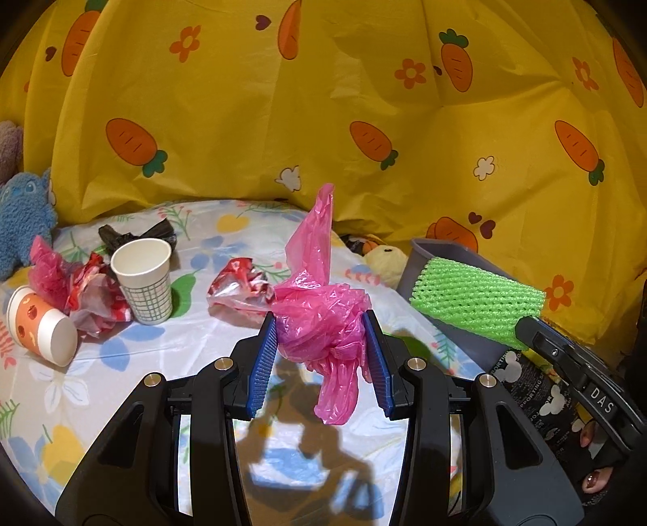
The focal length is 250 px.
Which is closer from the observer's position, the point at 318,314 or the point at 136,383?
the point at 318,314

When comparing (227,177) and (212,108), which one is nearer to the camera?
(212,108)

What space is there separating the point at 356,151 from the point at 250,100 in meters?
0.313

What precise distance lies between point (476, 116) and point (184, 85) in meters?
0.679

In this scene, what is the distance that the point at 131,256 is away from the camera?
20.7cm

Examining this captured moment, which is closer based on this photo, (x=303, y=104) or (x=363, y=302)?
(x=363, y=302)

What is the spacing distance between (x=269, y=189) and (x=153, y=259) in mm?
317

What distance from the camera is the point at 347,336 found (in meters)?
0.101

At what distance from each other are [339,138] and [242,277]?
43.7cm

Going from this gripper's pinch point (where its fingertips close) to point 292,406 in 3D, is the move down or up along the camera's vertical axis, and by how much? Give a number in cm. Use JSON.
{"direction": "down", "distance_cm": 9.8}

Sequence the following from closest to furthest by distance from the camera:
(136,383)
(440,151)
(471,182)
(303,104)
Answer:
(136,383) → (303,104) → (471,182) → (440,151)

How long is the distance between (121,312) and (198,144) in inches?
13.47

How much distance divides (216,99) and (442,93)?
56.7 centimetres

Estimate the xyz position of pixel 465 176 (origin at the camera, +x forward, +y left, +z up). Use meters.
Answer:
(0.529, -0.373, 0.208)

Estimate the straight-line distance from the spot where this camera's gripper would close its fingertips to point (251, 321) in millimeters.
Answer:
164

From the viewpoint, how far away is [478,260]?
0.451m

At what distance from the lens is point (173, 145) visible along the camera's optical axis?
0.400 metres

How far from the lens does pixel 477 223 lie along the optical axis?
1.730 ft

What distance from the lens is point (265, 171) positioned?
1.482 ft

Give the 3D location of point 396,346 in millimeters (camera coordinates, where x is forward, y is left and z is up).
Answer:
(87, -29, -34)

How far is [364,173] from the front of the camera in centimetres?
62.0

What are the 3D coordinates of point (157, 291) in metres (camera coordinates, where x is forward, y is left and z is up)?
(0.209, 0.164, -0.034)

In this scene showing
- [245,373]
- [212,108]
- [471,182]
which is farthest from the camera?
[471,182]

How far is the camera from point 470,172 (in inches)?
20.36

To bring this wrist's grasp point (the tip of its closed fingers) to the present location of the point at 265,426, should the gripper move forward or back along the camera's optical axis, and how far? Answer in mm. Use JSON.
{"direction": "forward", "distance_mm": 37}

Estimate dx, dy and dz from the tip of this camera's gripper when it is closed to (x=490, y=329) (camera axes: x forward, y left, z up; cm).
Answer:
(2.4, -13.5, -2.2)

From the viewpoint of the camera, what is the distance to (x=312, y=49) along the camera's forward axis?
386 millimetres
